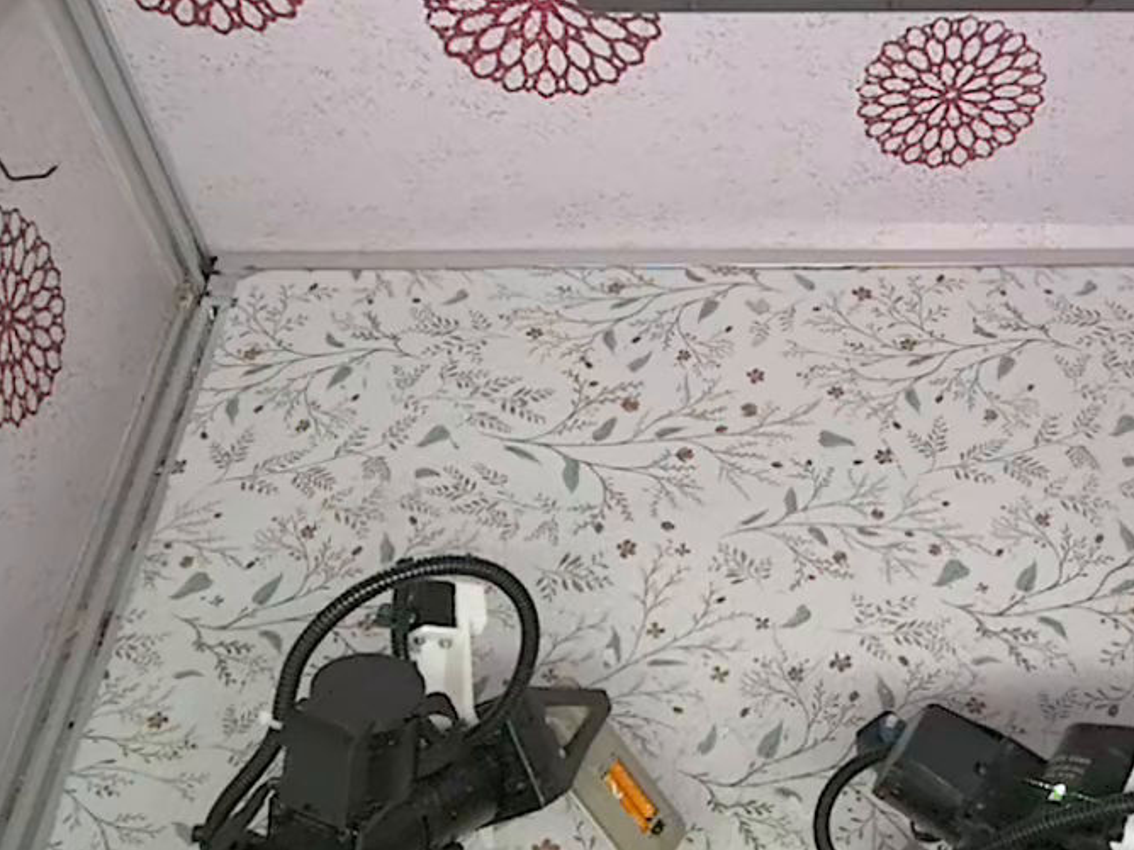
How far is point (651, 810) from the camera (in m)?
0.795
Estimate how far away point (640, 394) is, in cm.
113.1
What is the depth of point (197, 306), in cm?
124.8
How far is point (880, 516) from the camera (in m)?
1.048
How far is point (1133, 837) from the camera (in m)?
0.579
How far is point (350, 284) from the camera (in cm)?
122.1
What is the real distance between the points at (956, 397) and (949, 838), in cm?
50.7
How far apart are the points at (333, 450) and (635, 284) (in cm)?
32.1
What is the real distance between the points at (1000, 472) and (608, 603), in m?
0.350
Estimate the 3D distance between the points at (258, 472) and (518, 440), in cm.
22.0
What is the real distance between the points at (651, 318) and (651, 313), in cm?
0.9
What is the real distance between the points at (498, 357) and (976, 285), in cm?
46.2
